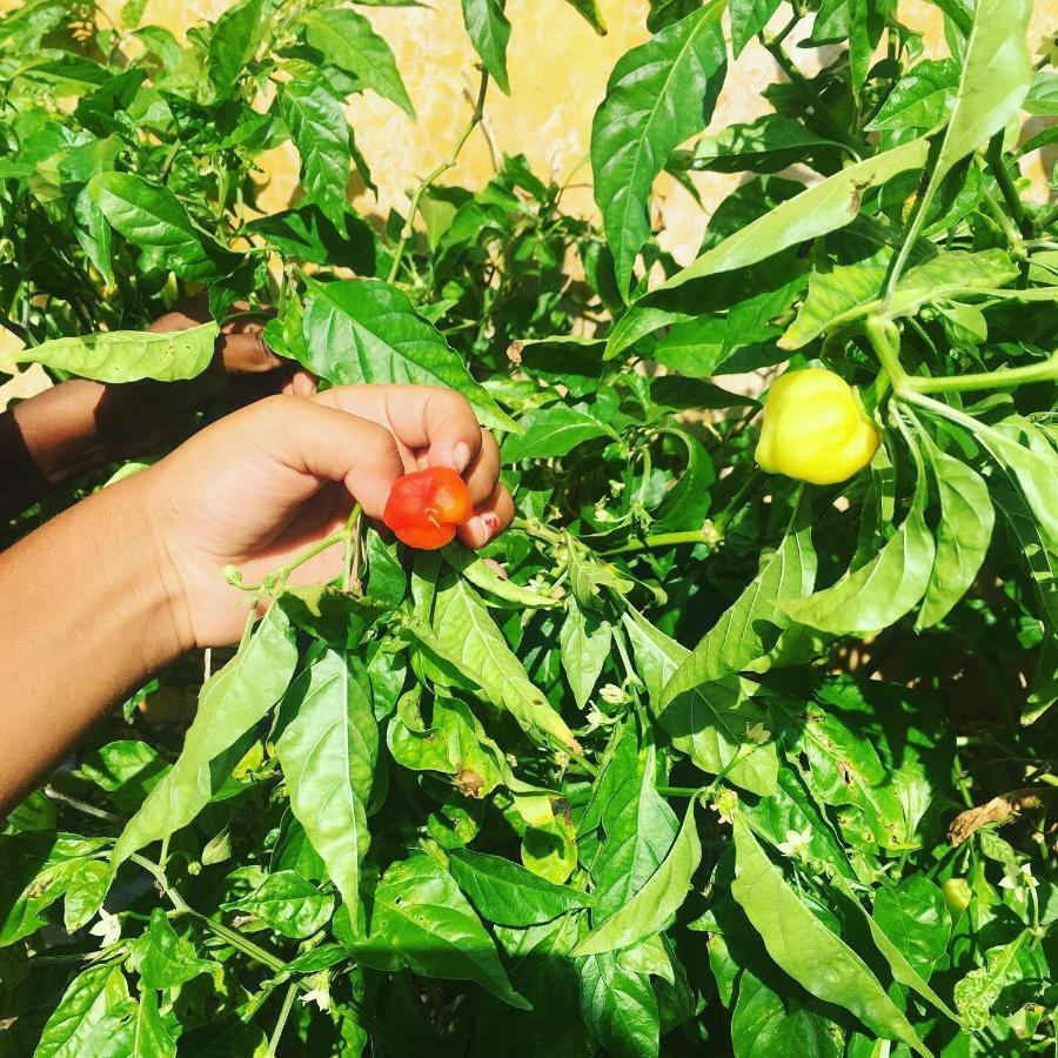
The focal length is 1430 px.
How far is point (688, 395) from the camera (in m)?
0.541
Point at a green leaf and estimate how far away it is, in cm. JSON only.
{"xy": [332, 763], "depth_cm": 43.8}
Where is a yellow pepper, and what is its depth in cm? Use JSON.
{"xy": [815, 428], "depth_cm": 39.4}
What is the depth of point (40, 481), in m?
0.630
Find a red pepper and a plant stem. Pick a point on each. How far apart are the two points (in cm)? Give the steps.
Red pepper: at (428, 508), depth: about 44.9 cm
Plant stem: at (437, 175), depth: about 60.3 cm
Offset across the image: about 14.3 cm
Depth offset = 60.3 - 44.9 = 15.4 cm
Distance = sqrt(offset across the image^2 + depth offset^2) = sqrt(14.3^2 + 15.4^2) = 21.0 cm
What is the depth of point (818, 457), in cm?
39.9
